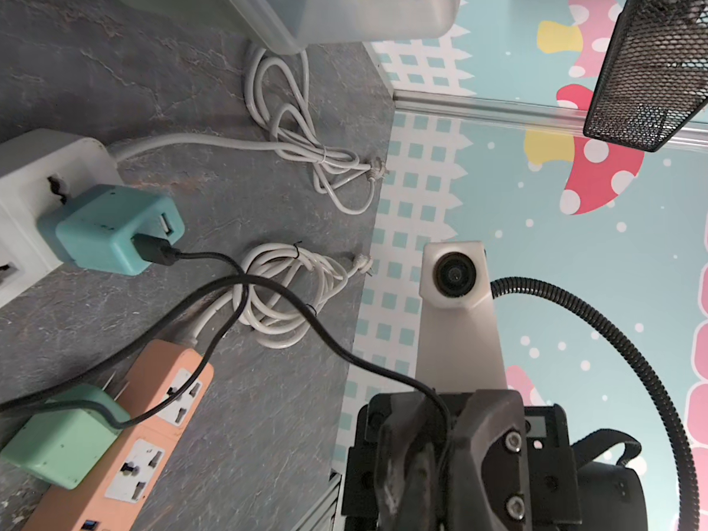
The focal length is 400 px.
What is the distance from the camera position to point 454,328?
0.665ft

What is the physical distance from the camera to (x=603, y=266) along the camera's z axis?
0.673 m

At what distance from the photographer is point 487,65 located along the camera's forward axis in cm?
65.1

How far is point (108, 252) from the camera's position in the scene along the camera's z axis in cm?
22.3

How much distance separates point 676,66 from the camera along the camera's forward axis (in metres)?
0.259

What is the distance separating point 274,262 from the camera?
0.473m

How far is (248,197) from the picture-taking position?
427 mm

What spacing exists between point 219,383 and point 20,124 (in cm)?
26.1

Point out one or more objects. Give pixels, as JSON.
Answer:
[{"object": "cable", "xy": [262, 281]}]

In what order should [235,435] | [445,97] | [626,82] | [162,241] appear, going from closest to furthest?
[162,241] < [626,82] < [235,435] < [445,97]

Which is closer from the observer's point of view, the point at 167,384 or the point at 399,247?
the point at 167,384

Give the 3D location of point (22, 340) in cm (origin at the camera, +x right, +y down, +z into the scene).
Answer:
(-18.0, 3.9, 27.0)

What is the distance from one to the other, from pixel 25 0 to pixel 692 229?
87.8 centimetres

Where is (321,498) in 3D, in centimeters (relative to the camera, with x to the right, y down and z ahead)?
(-4.9, 39.3, 74.9)

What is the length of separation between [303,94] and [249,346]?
0.892 feet

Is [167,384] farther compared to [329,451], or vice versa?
[329,451]

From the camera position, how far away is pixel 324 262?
1.780ft

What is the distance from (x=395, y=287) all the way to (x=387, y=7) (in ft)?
2.097
